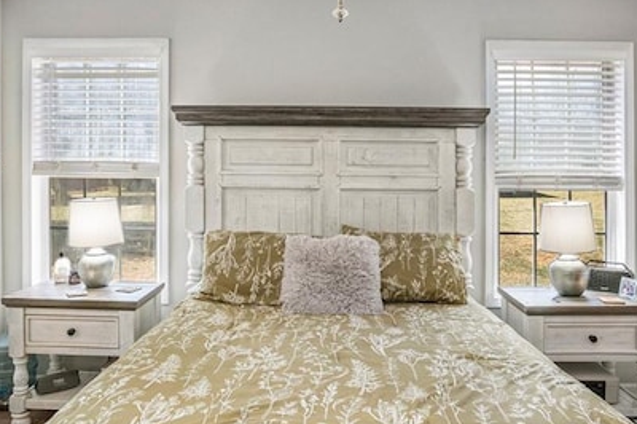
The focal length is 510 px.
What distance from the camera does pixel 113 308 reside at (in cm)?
279

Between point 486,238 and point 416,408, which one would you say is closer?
point 416,408

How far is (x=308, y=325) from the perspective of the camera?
2.24m

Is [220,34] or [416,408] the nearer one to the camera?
[416,408]

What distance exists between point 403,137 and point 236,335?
4.98 feet

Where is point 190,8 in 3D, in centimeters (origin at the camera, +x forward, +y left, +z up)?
(312, 80, 128)

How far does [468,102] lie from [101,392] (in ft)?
8.16

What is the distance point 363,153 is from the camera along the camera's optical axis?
3.00m

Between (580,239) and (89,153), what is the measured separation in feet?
9.64

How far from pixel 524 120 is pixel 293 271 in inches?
68.8

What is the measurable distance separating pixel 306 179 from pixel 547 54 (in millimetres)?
1669

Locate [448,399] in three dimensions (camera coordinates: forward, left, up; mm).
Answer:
(1548, -387, -550)

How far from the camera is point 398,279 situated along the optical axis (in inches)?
103

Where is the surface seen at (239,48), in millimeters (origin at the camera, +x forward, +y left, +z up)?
(3120, 491, 1025)

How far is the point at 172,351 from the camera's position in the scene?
1970 millimetres

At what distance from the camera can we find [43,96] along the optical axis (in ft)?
10.6

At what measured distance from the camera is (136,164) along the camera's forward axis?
10.6 feet

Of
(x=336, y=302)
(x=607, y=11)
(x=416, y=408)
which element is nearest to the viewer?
(x=416, y=408)

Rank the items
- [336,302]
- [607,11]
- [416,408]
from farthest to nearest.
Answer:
[607,11] > [336,302] > [416,408]

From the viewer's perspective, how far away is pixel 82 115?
322 cm

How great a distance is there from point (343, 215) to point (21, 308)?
180 centimetres

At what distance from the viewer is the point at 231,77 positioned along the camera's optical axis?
3140 millimetres

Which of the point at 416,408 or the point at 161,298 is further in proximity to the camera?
the point at 161,298
